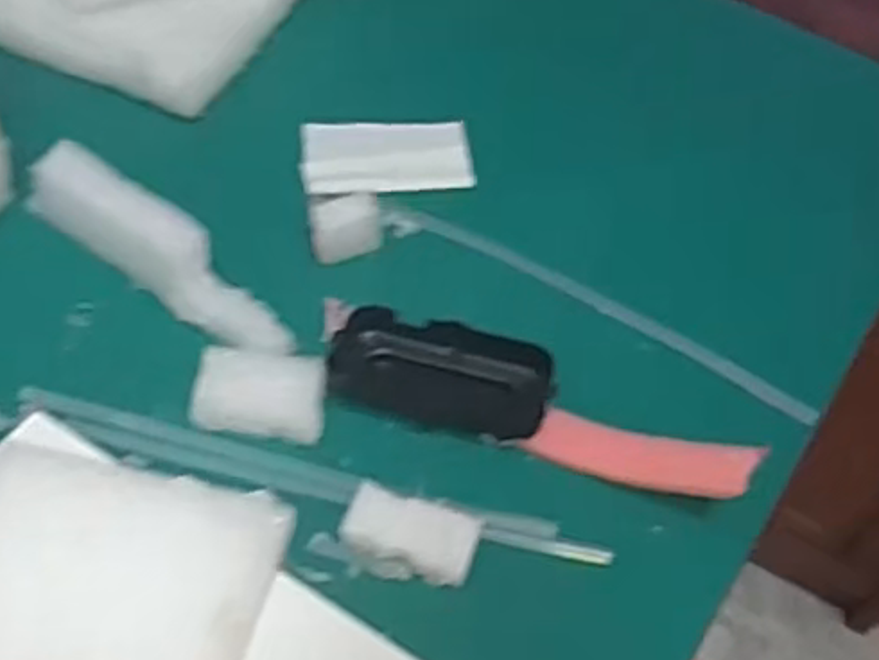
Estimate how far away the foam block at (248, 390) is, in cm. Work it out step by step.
Opposite edges: (192, 385), (324, 403)
Actual size: about 6.5 cm
Size in the image = sqrt((324 - 192)^2 + (403 - 385)^2) = 133 px
Focal length: about 1060 px
Distance = focal length * actual size / size in the image = 1060 * 6.5 / 133 = 51.8 cm
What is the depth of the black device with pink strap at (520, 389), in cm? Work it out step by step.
Opposite edges: (326, 339), (761, 465)
Actual size: about 22.4 cm
Size in the image = sqrt((761 - 326)^2 + (465 - 339)^2) = 453 px
Distance = focal length * actual size / size in the image = 1060 * 22.4 / 453 = 52.4 cm
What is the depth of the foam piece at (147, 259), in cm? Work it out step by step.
Opposite edges: (37, 160), (295, 349)
Actual size: about 16.8 cm
Size in the image = sqrt((295 - 37)^2 + (349 - 160)^2) = 320 px
Distance = focal length * actual size / size in the image = 1060 * 16.8 / 320 = 55.6 cm
